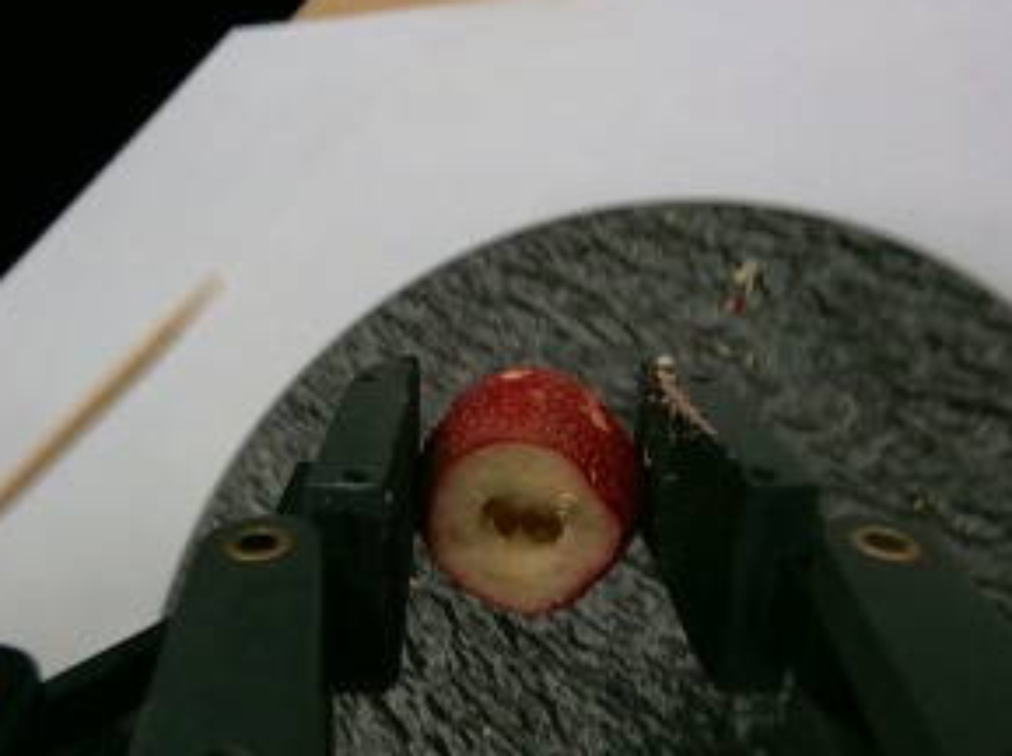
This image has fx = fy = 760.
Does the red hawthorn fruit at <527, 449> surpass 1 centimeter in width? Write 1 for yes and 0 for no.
1

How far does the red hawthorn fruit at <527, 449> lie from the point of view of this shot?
Around 9.4 centimeters

